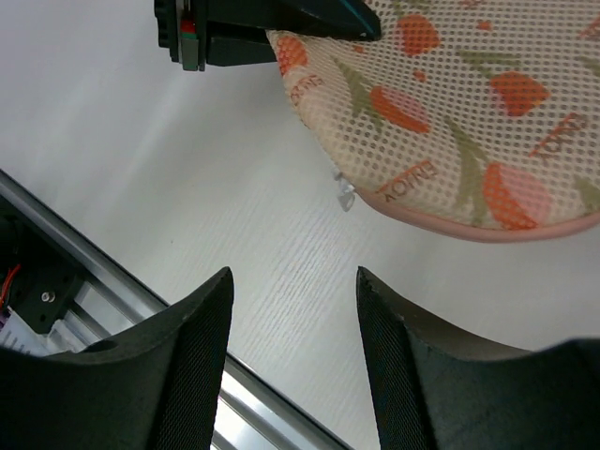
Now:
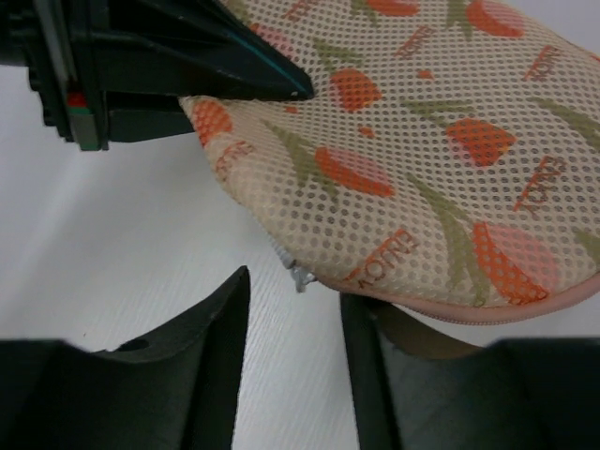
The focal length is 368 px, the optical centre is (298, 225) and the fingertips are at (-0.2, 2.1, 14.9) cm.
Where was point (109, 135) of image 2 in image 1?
[206, 59]
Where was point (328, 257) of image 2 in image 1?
[366, 173]
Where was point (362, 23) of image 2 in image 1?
out of view
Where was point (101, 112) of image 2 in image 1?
[204, 39]
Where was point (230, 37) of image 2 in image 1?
out of view
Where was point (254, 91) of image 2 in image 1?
[329, 29]
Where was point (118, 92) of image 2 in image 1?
[220, 22]
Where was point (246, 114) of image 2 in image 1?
[319, 51]
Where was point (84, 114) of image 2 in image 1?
[192, 39]
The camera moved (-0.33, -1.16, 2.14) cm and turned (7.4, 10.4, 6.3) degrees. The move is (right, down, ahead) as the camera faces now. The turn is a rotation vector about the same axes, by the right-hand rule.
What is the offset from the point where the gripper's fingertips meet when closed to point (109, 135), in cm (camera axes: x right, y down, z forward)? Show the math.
In image 1: (206, 59)
Lens distortion: small, but the parallax is too slight for a reliable depth
Depth by eye ≈ 14.4 cm
Right of the camera = (x - centre x) * depth / focal length = (109 - 298) * 14.4 / 368 = -7.4 cm
Down from the camera = (y - centre y) * depth / focal length = (135 - 225) * 14.4 / 368 = -3.5 cm
From the fingertips = (right, down, depth) - fingertips = (-7.4, -3.5, 14.4) - (-0.2, 2.1, 14.9) = (-7.2, -5.6, -0.5) cm
Between the fingers? no
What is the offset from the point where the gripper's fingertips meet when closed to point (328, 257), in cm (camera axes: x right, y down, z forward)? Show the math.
In image 1: (366, 173)
Lens distortion: small
Without the rotation = (366, 173) rotated by (-7.4, -10.4, -6.3) degrees = (295, 218)
Parallax in y = 218 - 257 = -39 px
Pixels from centre = 218 - 225 = -7 px
Depth = (focal length * move down - pixels from centre * move ahead) / parallax = (368 * (-1.16) - (-7) * 2.14) / (-39) = (-426.88 - (-14.98)) / (-39) = -411.9 / (-39) = 10.6 cm
Right of the camera = (x - centre x) * depth / focal length = (328 - 298) * 10.6 / 368 = 0.9 cm
Down from the camera = (y - centre y) * depth / focal length = (257 - 225) * 10.6 / 368 = 0.9 cm
From the fingertips = (right, down, depth) - fingertips = (0.9, 0.9, 10.6) - (-0.2, 2.1, 14.9) = (1.1, -1.2, -4.3) cm
Between the fingers? no
